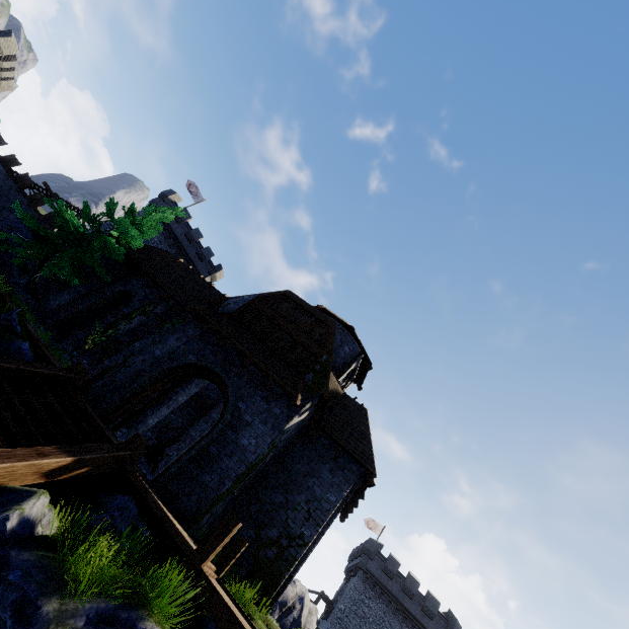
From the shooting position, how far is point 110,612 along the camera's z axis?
4.77 meters

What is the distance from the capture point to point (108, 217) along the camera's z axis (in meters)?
17.9

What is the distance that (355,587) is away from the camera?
36.2m

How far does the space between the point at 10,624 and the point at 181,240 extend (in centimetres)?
3877

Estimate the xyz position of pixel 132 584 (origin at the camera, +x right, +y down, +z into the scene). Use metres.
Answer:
(-2.77, 4.09, 4.98)

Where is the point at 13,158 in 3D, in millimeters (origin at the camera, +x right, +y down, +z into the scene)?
(-29898, -15506, 32225)

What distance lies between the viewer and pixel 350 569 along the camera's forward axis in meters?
41.3

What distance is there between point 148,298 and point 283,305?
8.71m

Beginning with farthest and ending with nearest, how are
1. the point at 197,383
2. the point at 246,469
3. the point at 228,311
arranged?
the point at 197,383, the point at 228,311, the point at 246,469

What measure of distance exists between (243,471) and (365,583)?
37.1 metres

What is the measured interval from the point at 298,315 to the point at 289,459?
20.1 feet

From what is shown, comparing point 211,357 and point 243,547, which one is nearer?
point 243,547

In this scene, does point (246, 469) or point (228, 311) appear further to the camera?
point (228, 311)

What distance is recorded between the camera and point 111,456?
7.32 m

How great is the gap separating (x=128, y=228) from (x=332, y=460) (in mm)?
15703

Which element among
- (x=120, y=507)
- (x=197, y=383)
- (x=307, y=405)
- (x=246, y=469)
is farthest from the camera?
(x=197, y=383)

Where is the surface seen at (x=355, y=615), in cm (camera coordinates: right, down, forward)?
(427, 3189, 3471)

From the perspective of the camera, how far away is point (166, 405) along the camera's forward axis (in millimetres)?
14650

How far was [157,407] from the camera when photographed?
14402mm

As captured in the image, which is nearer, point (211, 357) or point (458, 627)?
point (211, 357)

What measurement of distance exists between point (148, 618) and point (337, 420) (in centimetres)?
1064

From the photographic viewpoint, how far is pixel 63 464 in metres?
6.31

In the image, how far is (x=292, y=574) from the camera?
1153 centimetres
